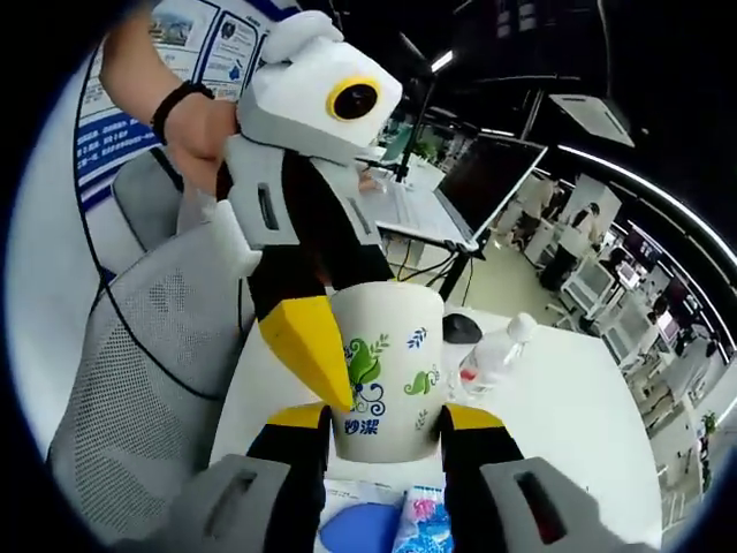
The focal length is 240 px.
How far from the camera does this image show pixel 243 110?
2.98 inches

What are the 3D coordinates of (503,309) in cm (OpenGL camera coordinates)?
(121.4, -18.9, -215.6)

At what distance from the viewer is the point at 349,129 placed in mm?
104

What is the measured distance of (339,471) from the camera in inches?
8.44

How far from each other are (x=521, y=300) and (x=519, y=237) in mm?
1657

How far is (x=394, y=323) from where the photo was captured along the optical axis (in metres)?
0.096

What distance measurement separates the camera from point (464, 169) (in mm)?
546

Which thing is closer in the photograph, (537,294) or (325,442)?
(325,442)

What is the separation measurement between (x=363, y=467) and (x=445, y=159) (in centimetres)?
503.6

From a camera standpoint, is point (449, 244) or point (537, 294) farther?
point (537, 294)

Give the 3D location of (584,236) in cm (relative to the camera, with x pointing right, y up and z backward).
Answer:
(241.6, 62.8, -206.3)

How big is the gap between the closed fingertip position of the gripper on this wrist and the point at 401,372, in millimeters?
44

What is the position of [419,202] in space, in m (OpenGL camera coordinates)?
(0.100, 0.217, -0.569)

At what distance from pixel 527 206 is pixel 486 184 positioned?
375.7 cm

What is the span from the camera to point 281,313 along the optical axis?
77 millimetres

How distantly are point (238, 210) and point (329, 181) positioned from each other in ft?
0.198

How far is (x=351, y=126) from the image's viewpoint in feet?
0.332

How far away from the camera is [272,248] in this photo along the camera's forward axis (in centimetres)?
8.4

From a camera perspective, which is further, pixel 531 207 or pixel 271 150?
pixel 531 207

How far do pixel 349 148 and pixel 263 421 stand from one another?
0.944 feet

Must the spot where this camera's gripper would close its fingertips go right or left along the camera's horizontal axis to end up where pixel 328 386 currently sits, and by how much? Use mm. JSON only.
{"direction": "left", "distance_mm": 30}

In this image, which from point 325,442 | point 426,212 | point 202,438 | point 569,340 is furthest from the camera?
point 569,340

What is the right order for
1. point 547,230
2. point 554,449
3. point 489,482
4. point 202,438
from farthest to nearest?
point 547,230, point 554,449, point 202,438, point 489,482

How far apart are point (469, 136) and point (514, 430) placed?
17.075 feet

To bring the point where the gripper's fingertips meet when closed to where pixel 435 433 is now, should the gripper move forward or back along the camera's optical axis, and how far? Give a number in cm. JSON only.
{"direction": "back", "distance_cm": 3.6}

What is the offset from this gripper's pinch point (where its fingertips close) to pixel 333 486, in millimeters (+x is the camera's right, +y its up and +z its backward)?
(-59, -149, -61)

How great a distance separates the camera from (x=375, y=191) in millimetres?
559
